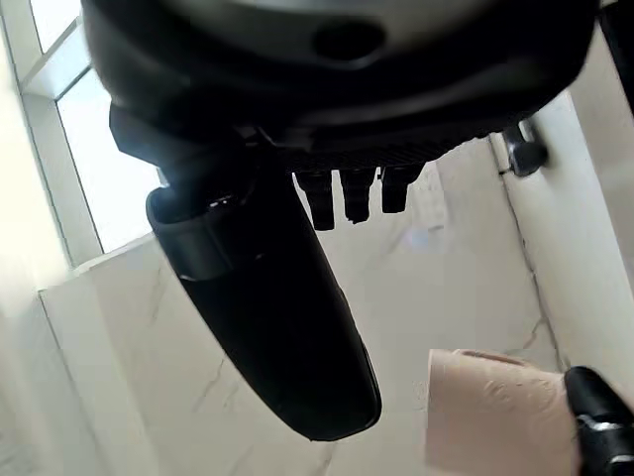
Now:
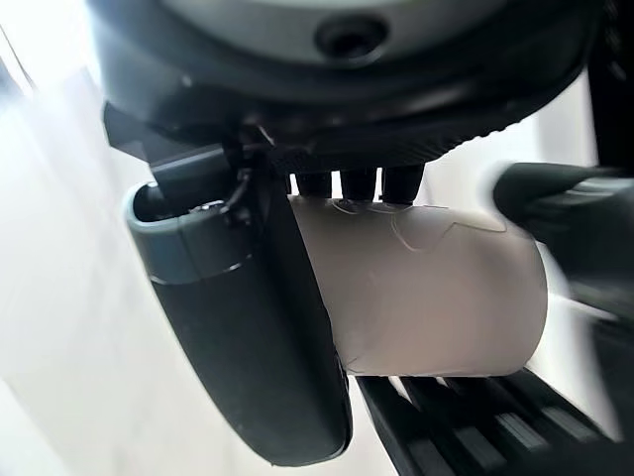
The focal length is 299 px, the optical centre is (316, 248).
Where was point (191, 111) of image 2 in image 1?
on the gripper
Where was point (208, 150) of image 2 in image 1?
moved
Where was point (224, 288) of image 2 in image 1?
moved
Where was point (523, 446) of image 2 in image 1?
out of view
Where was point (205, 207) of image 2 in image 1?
moved
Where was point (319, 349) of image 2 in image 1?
on the gripper
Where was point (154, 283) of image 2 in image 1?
on the gripper
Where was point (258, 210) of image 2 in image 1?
on the gripper
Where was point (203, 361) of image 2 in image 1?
on the gripper
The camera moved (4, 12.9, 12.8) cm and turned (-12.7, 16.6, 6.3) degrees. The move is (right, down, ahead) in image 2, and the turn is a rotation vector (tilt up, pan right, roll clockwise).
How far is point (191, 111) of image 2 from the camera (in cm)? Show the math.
Same point in image 1: it moves with the camera, so can't triangulate
Depth ≈ 5.2 cm
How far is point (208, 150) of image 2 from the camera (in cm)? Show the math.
Same point in image 1: it moved, so can't triangulate
Depth ≈ 5.6 cm
